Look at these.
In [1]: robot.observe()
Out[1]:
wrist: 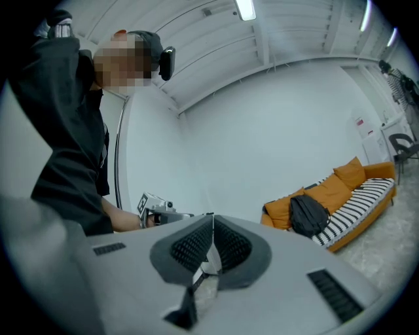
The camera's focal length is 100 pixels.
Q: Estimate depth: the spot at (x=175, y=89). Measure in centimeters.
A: 153
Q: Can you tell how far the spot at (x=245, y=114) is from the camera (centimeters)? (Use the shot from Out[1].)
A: 147
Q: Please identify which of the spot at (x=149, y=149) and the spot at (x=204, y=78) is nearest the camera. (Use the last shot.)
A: spot at (x=149, y=149)
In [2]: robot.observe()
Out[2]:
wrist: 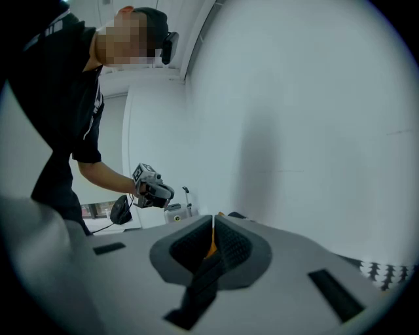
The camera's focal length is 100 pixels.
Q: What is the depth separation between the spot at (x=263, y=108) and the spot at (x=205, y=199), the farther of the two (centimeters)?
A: 74
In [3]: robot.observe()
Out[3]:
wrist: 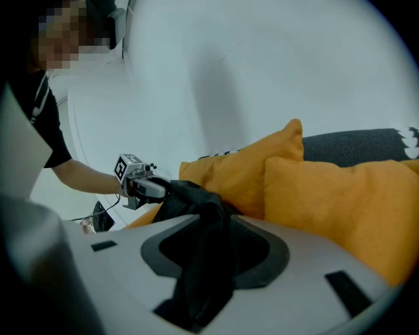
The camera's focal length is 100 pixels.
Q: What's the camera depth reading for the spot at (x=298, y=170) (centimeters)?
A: 8
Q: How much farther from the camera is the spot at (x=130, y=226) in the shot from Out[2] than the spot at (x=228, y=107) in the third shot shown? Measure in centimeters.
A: 74
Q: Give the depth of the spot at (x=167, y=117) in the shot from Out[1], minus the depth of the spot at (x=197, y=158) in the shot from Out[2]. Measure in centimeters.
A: 30
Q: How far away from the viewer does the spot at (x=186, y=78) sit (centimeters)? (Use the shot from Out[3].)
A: 35
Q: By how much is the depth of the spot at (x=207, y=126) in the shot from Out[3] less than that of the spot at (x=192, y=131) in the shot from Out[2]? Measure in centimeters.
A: 93
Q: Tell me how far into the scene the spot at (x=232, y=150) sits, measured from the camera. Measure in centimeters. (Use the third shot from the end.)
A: 147
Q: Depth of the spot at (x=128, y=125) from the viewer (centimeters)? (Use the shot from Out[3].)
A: 101
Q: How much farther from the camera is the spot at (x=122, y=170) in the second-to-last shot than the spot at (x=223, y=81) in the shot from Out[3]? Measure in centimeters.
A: 86
